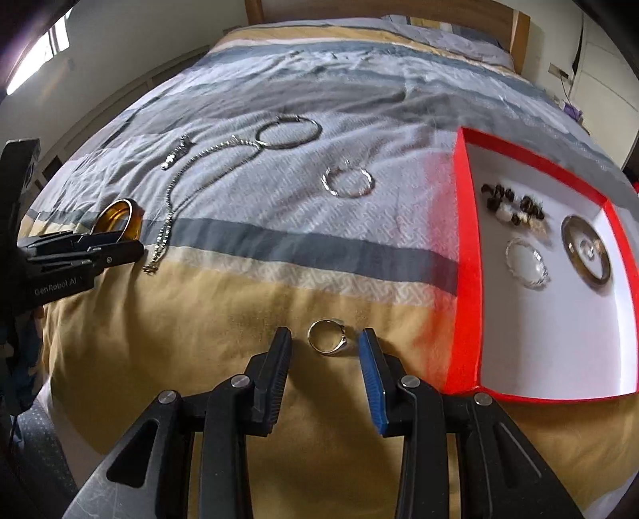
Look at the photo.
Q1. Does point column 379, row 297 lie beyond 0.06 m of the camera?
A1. yes

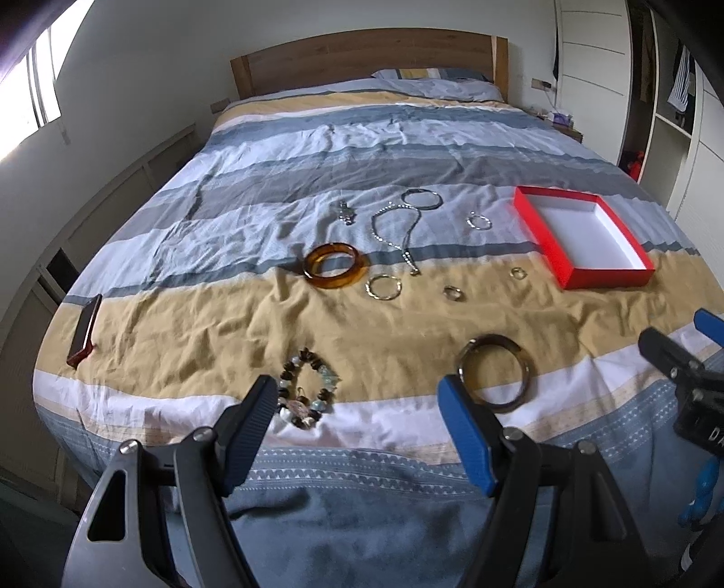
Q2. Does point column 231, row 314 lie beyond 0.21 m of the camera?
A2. yes

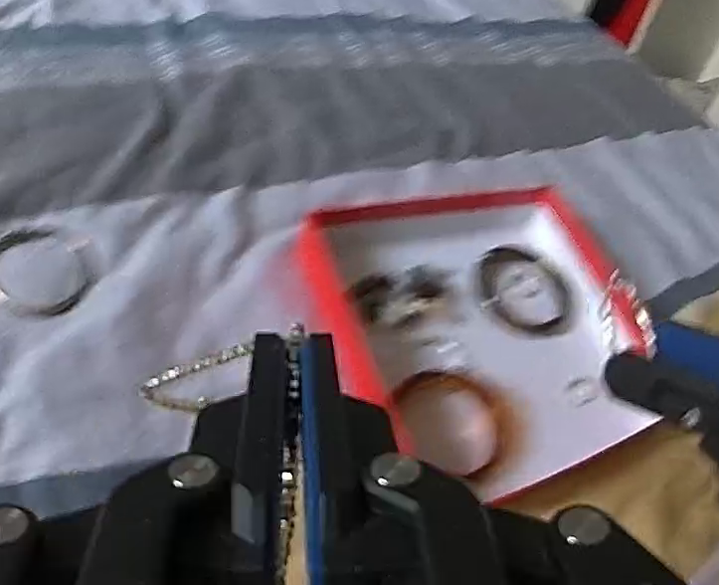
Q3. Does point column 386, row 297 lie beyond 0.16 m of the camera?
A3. yes

